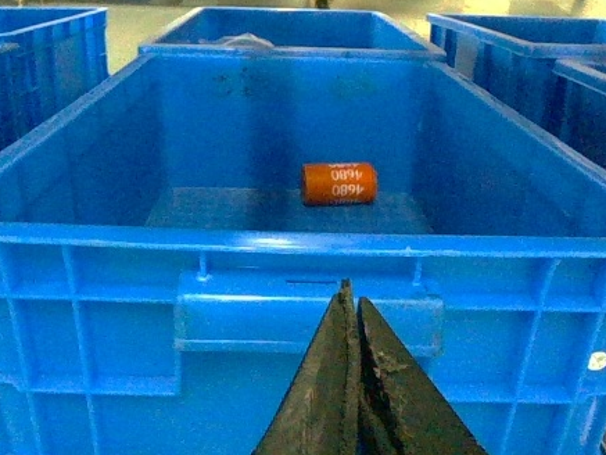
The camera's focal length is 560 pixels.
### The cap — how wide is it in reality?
About 4.5 cm.

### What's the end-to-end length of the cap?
Around 8.2 cm long.

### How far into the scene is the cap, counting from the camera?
About 60.0 cm.

